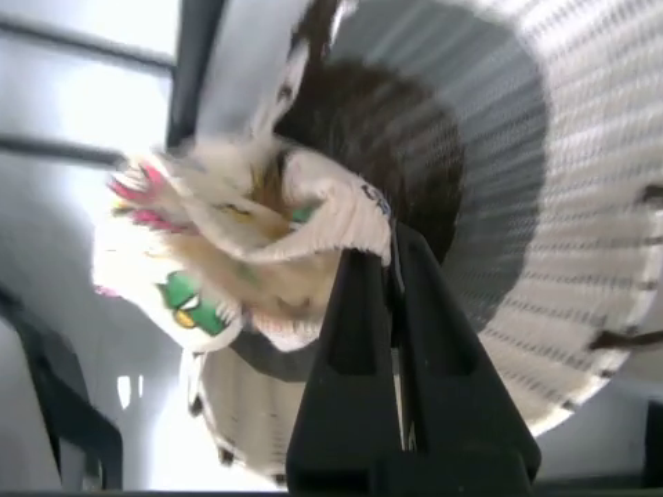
<question>Is the spot at pixel (546, 184) less than 60 cm away from where the picture was taken?
A: Yes B: No</question>
<answer>A: Yes</answer>
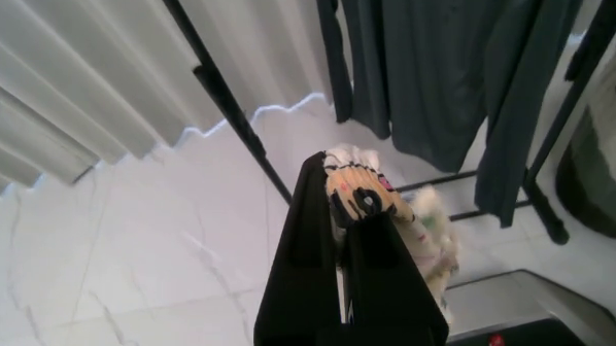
<question>Is the spot at pixel (84, 4) less than 70 cm away from where the picture was taken?
A: Yes B: No</question>
<answer>B: No</answer>
